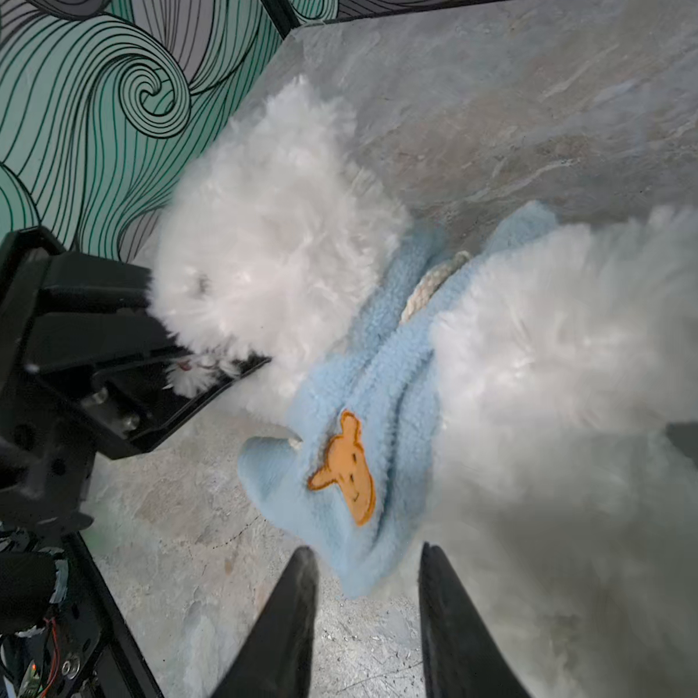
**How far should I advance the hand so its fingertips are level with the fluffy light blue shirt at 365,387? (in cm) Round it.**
approx. 4 centimeters

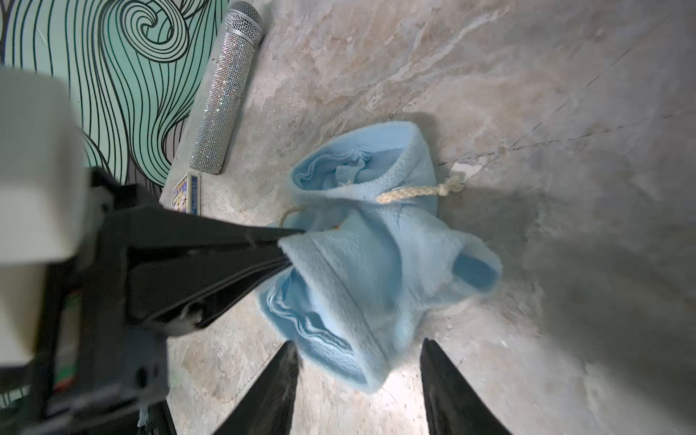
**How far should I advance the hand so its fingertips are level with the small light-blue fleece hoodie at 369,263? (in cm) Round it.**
approx. 4 centimeters

